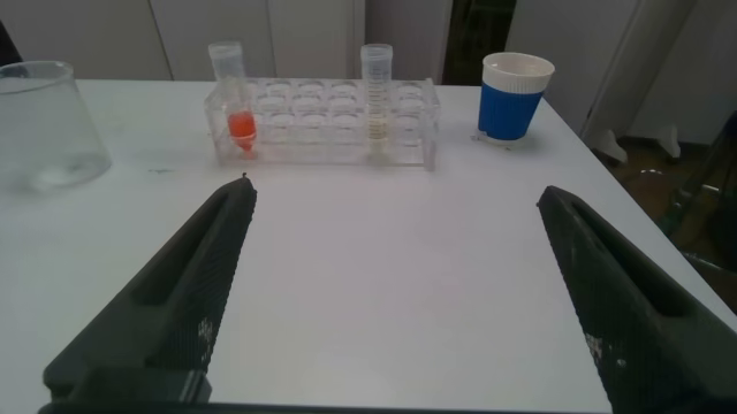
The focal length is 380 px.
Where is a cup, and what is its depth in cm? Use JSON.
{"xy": [502, 90], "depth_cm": 41.3}
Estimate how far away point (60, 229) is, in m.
0.337
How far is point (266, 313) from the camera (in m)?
0.271
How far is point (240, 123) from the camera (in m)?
0.397
